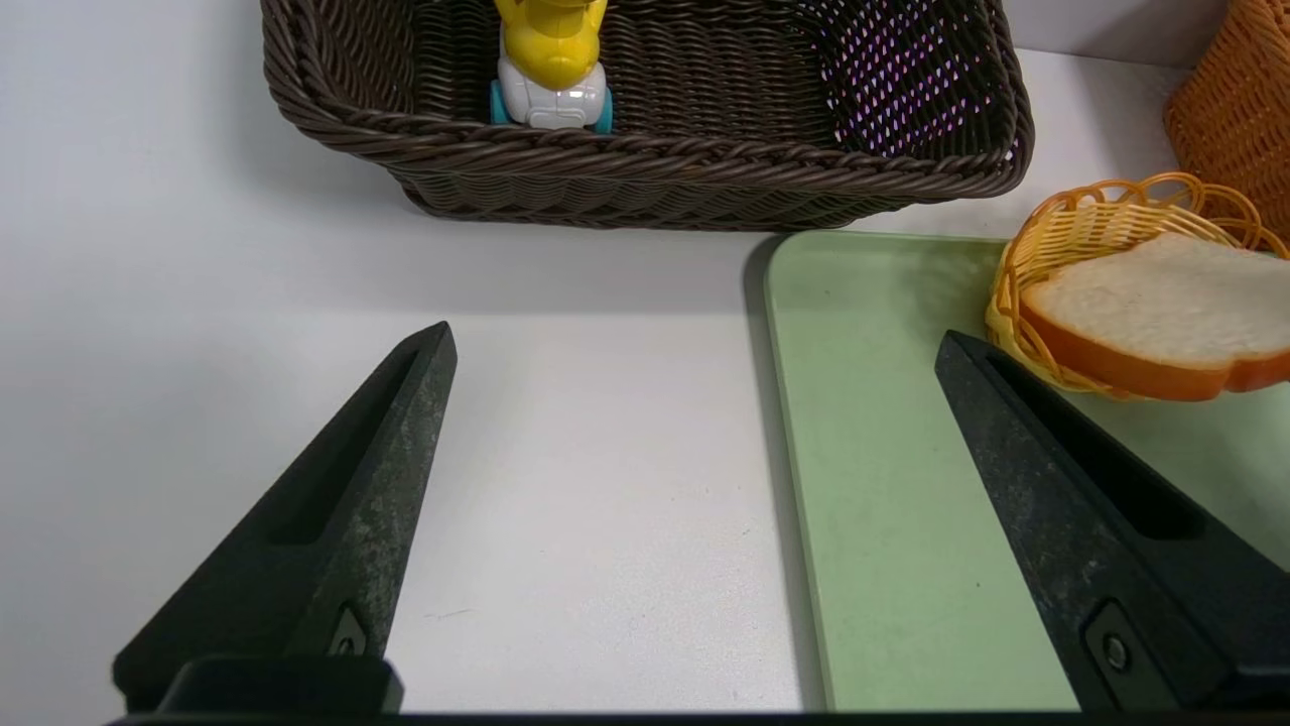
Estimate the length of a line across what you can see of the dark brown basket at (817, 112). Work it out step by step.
Physical span: about 28.7 cm
Edge pixels: (284, 114), (1029, 114)
Span in the image = 1029 - 284 = 745 px
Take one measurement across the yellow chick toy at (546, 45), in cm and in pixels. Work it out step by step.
Physical span: about 4.1 cm
Edge pixels: (505, 45), (599, 45)
Span in the image = 599 - 505 = 94 px
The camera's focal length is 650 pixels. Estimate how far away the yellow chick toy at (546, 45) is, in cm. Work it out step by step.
Distance = focal length * physical span / span in the image = 650 * 4.1 / 94 = 28.4 cm
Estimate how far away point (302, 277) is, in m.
0.29
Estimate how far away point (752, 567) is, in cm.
28.5
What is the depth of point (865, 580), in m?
0.29
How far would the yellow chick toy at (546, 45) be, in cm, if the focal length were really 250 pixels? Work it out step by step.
Distance = focal length * physical span / span in the image = 250 * 4.1 / 94 = 10.9 cm
